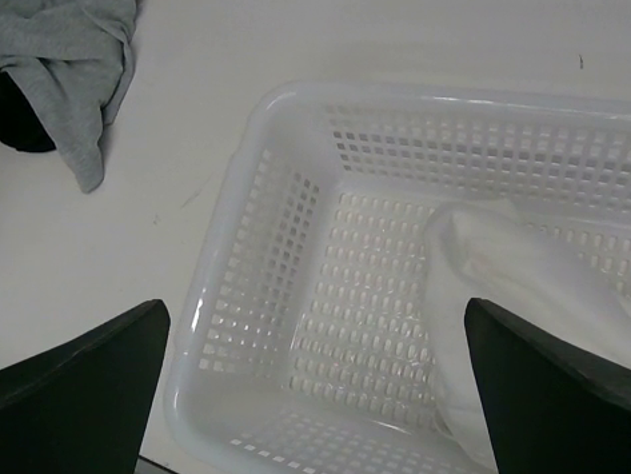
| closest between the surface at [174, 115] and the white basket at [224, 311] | the white basket at [224, 311] |
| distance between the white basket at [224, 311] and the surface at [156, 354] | 22 centimeters |
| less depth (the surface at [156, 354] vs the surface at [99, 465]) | the surface at [99, 465] |
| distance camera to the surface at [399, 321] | 41 centimeters |
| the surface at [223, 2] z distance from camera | 57 centimeters |
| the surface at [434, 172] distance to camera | 40 centimeters |
